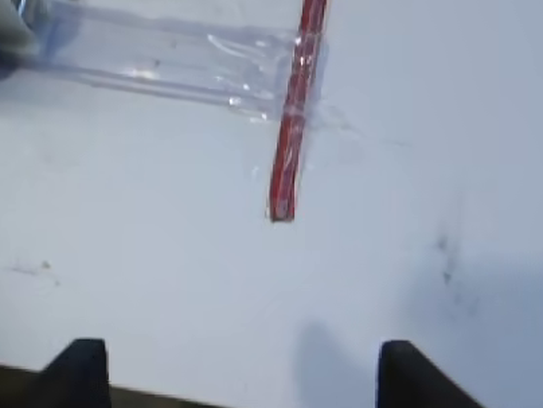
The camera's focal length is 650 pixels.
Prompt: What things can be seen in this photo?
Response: A red strip, clear plastic, a white surface and dark gripper fingers

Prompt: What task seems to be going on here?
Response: Unclear, perhaps handling items on a surface

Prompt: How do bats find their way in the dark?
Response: Many bats use echolocation, listening for the echoes of their own calls.

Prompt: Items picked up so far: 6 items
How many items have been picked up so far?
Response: 6 items

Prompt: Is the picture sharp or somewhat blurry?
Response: Somewhat blurry

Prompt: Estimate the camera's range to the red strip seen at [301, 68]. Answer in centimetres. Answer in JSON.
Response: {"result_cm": 29.5}

